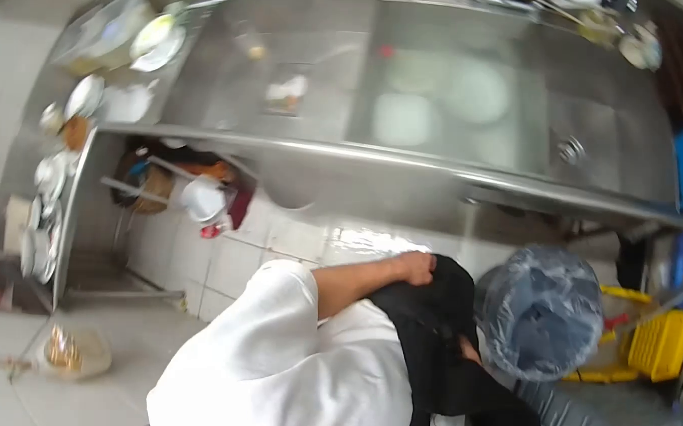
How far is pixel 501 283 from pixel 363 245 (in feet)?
2.451

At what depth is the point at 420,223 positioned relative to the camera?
53.16 inches

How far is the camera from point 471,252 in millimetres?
1334

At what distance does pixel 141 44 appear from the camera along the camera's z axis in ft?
2.633

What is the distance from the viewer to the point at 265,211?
1.527 m

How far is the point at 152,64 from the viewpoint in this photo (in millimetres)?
830

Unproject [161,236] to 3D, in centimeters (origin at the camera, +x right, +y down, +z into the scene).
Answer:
(-109.1, 16.3, 166.0)

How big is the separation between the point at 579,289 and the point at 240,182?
4.941 feet

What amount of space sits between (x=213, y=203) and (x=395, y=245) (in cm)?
95.5

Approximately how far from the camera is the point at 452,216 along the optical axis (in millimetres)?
1275

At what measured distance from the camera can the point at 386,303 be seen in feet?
1.537

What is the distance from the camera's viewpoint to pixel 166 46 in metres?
0.808

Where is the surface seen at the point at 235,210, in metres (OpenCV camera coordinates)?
(-0.546, -0.009, 1.541)

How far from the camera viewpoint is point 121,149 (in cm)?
147.6

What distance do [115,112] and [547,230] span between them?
1.824 m

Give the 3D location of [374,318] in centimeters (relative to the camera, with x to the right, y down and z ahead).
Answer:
(4.7, 15.1, 42.5)

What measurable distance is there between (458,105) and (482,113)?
2.96 inches
